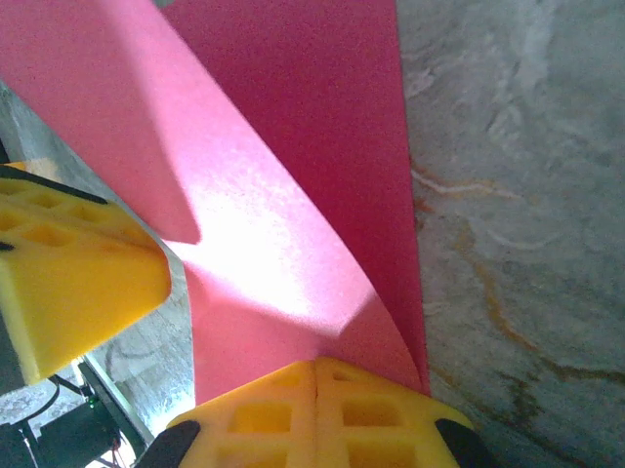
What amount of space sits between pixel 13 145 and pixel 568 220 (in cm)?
42.7

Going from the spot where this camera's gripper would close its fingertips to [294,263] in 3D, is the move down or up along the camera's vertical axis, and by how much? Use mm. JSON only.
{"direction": "up", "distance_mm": 29}

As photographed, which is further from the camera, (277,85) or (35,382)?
(35,382)

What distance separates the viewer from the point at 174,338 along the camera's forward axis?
176 mm

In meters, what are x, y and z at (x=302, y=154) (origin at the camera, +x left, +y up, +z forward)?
(0.002, 0.015, 0.071)

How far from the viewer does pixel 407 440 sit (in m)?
0.058

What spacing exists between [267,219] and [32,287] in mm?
56

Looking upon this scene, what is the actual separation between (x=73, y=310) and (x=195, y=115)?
2.24 inches

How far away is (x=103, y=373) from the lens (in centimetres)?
41.6

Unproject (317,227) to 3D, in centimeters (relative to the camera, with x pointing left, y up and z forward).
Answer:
(-0.1, 0.1, 7.6)

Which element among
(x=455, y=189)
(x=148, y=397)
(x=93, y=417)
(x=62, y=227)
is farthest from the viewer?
(x=93, y=417)

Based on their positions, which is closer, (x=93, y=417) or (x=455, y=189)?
(x=455, y=189)

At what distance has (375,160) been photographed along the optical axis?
6.1cm

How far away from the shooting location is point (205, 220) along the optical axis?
109 millimetres

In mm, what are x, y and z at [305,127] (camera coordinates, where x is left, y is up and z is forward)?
(2, 19, 68)

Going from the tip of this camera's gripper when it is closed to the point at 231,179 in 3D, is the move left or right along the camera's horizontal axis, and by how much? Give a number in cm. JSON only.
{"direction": "left", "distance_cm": 2.1}

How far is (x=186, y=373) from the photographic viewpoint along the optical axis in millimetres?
181

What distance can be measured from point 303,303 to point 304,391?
21 millimetres

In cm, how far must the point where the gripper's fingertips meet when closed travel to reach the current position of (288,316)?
1.7

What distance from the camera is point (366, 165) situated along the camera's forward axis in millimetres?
62

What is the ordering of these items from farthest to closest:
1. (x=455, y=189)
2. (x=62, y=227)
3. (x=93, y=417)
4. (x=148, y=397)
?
(x=93, y=417)
(x=148, y=397)
(x=62, y=227)
(x=455, y=189)

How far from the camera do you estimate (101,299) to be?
0.098m

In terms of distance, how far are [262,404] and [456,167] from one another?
0.176 feet

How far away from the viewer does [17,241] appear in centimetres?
8.9

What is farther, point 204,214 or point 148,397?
point 148,397

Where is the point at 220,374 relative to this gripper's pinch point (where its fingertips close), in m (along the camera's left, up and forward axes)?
(0.036, -0.017, 0.047)

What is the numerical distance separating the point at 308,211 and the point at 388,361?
3.4 cm
